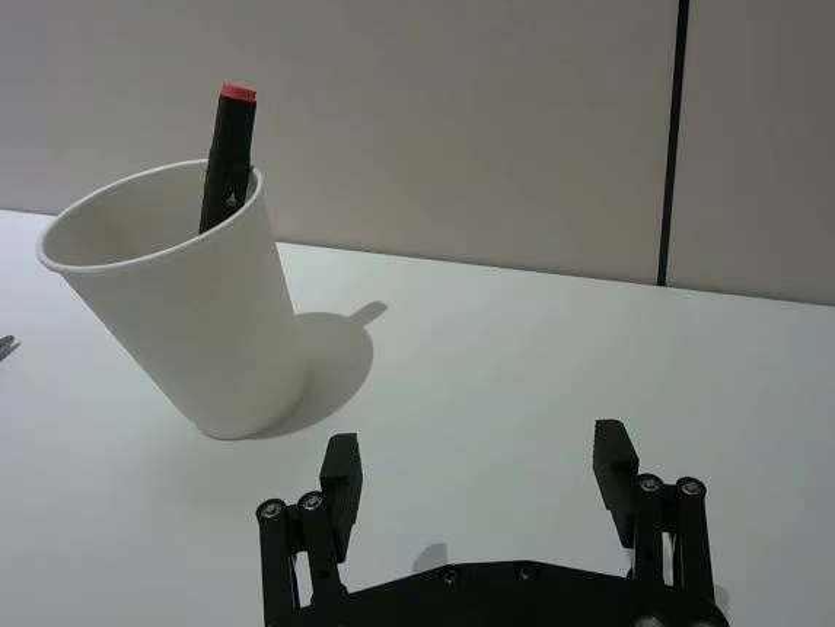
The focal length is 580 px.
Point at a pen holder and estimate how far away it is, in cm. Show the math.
Position in the image: (188, 308)
Opposite edges: (129, 354), (269, 224)
Apparent size = sqrt((269 - 129)**2 + (354 - 224)**2) = 191 px
True size ~ 8.2 cm
Distance = focal length * true size / apparent size = 580 * 8.2 / 191 = 24.9 cm
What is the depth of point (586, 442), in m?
0.269
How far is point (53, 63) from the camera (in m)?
0.431
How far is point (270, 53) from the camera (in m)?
0.345
